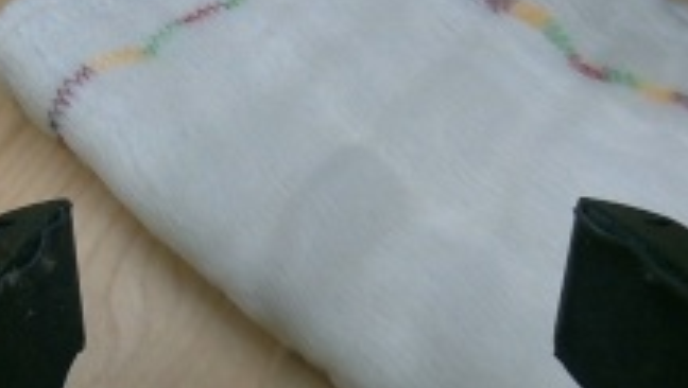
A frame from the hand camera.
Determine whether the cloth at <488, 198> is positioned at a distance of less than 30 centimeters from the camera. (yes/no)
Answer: Yes
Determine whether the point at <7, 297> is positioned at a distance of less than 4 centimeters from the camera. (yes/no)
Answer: No
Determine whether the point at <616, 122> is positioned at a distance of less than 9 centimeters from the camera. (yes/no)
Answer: No
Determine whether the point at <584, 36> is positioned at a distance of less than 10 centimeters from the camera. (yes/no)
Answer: No
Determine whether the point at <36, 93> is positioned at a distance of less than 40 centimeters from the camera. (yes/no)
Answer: Yes
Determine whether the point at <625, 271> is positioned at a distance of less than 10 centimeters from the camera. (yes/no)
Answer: Yes
